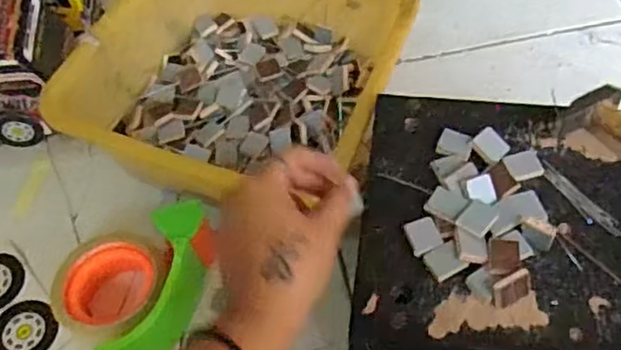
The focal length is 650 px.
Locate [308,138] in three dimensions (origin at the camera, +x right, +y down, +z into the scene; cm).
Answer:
(-0.2, -3.4, 59.5)

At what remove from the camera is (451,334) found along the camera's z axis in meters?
0.402

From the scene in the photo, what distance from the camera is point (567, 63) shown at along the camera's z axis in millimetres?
697

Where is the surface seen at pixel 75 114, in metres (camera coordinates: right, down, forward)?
(-0.206, -0.053, 0.576)

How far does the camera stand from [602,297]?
1.335ft

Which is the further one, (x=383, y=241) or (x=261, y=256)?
(x=383, y=241)

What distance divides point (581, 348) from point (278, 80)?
0.377m

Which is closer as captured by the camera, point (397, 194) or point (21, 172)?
point (397, 194)

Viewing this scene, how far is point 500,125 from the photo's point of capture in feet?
1.601

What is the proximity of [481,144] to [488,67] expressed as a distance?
259 millimetres

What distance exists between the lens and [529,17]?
0.747 m

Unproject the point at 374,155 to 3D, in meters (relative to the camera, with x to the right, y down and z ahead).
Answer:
(0.049, -0.015, 0.489)

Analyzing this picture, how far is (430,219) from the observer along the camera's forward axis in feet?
1.444

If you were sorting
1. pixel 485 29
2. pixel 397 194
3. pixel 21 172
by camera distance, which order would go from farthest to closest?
1. pixel 485 29
2. pixel 21 172
3. pixel 397 194

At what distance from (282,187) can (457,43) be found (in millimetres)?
430

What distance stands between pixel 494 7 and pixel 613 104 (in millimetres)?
324

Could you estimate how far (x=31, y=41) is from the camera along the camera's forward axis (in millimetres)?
607

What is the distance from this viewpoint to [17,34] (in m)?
0.602

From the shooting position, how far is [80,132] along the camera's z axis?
57.8 cm

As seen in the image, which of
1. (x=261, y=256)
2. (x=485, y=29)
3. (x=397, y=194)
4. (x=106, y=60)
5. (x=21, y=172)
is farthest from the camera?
(x=485, y=29)

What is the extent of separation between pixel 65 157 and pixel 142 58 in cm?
13.4

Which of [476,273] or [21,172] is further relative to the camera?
[21,172]

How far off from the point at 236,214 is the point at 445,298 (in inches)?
5.78
